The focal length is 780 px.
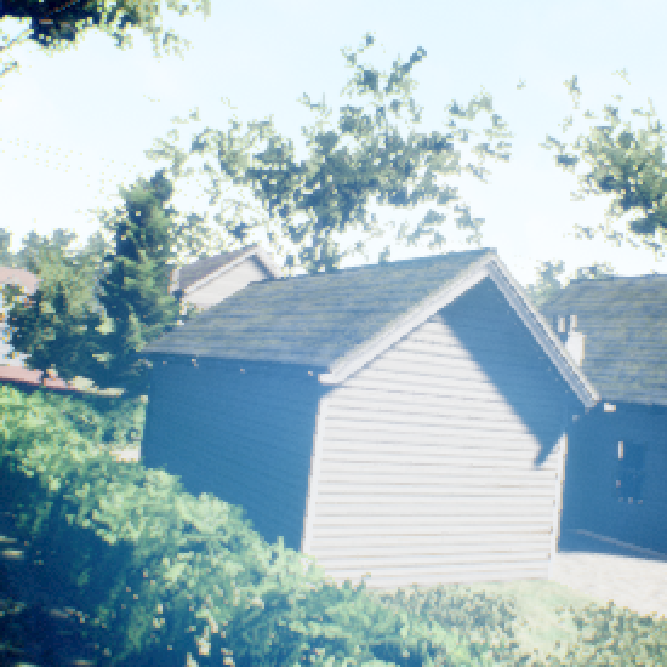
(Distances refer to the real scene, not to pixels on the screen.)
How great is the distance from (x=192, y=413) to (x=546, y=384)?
7950 mm

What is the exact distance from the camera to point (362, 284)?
15471 mm

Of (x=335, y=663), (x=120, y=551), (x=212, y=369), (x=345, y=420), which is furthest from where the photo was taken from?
(x=212, y=369)

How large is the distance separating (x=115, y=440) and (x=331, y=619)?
1030 inches

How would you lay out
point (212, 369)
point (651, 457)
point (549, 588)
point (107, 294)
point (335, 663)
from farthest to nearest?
point (107, 294) > point (651, 457) > point (212, 369) > point (549, 588) > point (335, 663)

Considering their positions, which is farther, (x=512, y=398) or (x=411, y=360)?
(x=512, y=398)

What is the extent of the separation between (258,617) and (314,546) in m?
6.78

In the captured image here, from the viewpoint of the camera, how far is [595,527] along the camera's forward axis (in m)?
19.6

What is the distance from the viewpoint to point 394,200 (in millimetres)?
32706

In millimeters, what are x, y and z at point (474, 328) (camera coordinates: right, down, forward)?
(2554, -88, 13509)

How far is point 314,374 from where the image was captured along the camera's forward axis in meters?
11.5

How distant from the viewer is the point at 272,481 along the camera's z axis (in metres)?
13.4

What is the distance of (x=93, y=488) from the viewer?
1034cm

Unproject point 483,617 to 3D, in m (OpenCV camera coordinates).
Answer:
(2.29, 4.20, 11.39)

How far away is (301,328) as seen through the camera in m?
14.6

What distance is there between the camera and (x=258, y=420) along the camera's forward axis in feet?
47.1

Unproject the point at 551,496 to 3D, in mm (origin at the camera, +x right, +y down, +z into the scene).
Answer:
(4190, 3070, 14325)

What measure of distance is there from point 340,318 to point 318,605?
27.8 feet

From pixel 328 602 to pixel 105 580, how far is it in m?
4.00

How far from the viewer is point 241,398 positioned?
601 inches

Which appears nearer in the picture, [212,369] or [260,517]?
[260,517]

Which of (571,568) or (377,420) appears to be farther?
(571,568)

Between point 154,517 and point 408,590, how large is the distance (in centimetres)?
603
